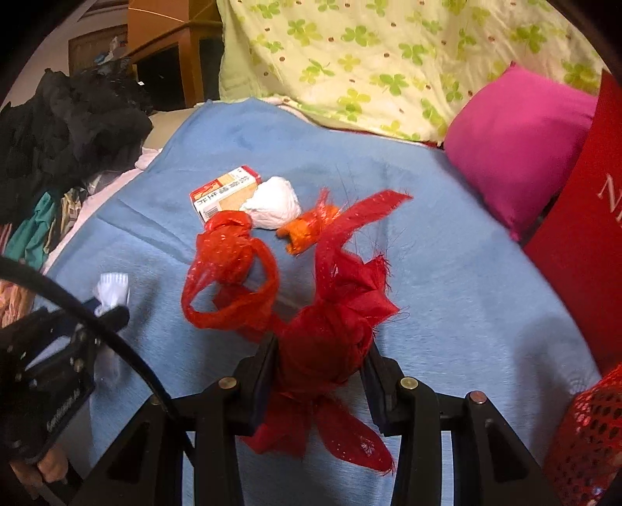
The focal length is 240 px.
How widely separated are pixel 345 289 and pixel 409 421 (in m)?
0.061

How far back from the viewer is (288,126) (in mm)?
484

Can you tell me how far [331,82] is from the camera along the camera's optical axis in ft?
1.864

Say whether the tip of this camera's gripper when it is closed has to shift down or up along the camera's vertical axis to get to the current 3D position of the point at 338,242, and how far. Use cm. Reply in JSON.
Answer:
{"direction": "up", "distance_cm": 5.1}

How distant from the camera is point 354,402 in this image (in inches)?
5.67

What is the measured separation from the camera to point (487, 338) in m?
0.173

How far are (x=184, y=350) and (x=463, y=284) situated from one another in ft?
0.874

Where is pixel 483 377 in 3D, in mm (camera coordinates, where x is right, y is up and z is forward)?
(141, -86, 150)

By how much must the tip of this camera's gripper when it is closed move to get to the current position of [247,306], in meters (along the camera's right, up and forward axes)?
(-0.045, 0.016, 0.023)

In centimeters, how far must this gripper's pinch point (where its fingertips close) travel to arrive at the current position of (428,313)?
11.4

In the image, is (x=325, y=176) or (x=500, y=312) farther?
(x=325, y=176)

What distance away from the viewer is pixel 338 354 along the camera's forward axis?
93 millimetres

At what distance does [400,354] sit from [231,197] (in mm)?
228

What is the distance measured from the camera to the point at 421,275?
21.4cm

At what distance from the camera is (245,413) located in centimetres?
6.6

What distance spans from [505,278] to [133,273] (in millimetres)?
436

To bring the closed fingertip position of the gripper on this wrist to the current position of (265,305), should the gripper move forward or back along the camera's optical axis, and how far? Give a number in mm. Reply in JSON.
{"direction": "forward", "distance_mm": 30}

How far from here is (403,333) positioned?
6.93 inches

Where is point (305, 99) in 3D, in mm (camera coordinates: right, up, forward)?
(-28, 534, 585)

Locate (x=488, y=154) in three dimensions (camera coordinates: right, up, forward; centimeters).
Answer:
(29.4, 20.2, 28.6)

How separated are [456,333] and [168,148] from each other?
2.121 feet

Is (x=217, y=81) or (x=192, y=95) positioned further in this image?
(x=217, y=81)

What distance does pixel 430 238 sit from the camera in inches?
9.85

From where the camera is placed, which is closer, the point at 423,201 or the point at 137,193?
the point at 423,201

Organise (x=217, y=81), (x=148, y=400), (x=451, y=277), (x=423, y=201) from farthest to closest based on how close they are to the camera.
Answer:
(x=217, y=81) > (x=423, y=201) > (x=451, y=277) > (x=148, y=400)

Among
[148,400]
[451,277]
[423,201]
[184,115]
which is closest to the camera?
[148,400]

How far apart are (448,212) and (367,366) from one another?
0.947ft
